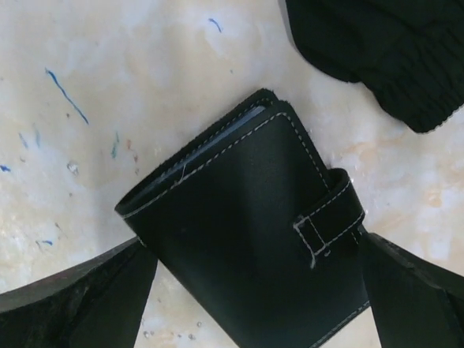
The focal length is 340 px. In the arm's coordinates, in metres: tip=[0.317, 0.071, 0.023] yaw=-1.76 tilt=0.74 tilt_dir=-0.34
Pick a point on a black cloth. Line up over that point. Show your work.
Black cloth: pixel (411, 46)
Going straight down, the gripper lands at: (259, 238)
Error right in the image ≈ 0.054 m
Error up in the image ≈ 0.078 m
Image right, in the arm's axes = (cos(yaw), sin(yaw)) = (cos(-1.76), sin(-1.76)) = (-0.188, -0.982)
Image up, in the arm's axes = (-sin(yaw), cos(yaw)) = (0.982, -0.188)
Move = error right × image right + error up × image up = 0.054 × (-0.188, -0.982) + 0.078 × (0.982, -0.188) = (0.066, -0.068) m
Target = tip + move = (0.317, 0.071) + (0.066, -0.068) = (0.383, 0.003) m
Length of the move = √(0.066² + (-0.068)²) = 0.095 m
Lined up before the move (within 0.02 m)? 0.095 ≥ 0.02, so no
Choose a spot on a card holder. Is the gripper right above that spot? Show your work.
Card holder: pixel (244, 213)
Going straight down, the gripper lands at: (259, 238)
Error right in the image ≈ -0.008 m
Error up in the image ≈ 0.016 m
Image right, in the arm's axes = (cos(yaw), sin(yaw)) = (cos(-1.76), sin(-1.76)) = (-0.188, -0.982)
Image up, in the arm's axes = (-sin(yaw), cos(yaw)) = (0.982, -0.188)
Move = error right × image right + error up × image up = -0.008 × (-0.188, -0.982) + 0.016 × (0.982, -0.188) = (0.017, 0.005) m
Target = tip + move = (0.317, 0.071) + (0.017, 0.005) = (0.334, 0.076) m
Length of the move = √(0.017² + 0.005²) = 0.018 m
Lined up (within 0.02 m)? 0.018 < 0.02, so yes
